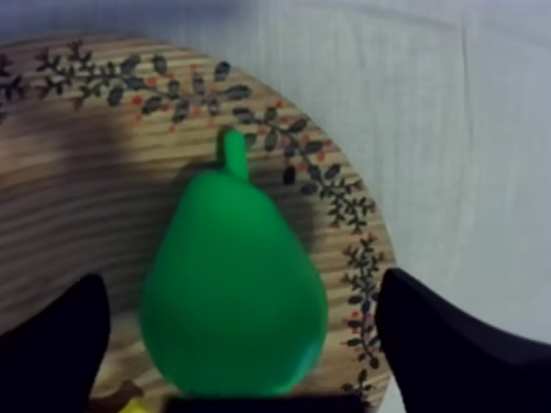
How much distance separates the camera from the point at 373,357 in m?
0.229

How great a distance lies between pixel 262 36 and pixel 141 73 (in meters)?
0.059

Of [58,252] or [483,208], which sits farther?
[483,208]

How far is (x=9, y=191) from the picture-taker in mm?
145

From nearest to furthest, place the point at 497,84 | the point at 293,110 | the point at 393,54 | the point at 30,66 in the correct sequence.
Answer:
the point at 30,66 → the point at 293,110 → the point at 393,54 → the point at 497,84

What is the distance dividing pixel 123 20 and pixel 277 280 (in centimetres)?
12.0

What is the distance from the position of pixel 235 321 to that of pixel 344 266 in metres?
0.088

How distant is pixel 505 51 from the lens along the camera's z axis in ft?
0.795

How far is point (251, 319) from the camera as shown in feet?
0.447

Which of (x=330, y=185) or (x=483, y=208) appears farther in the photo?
(x=483, y=208)

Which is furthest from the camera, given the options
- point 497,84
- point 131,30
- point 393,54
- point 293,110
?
point 497,84

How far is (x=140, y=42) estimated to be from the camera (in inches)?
5.86

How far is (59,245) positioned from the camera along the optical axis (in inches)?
6.28

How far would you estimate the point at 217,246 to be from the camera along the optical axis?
0.139m

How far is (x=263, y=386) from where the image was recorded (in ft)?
0.468

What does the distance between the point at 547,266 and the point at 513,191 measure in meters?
0.095

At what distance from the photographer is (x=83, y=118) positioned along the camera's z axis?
5.87 inches

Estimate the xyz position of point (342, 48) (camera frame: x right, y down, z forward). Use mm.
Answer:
(34, -77, 196)

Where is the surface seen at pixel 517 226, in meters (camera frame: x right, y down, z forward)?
(0.177, 0.014, 0.274)

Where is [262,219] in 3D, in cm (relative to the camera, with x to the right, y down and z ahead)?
(-0.5, 0.4, 14.7)

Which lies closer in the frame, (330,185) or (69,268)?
(69,268)

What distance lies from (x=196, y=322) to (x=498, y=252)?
0.228 meters

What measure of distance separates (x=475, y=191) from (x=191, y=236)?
0.189 metres
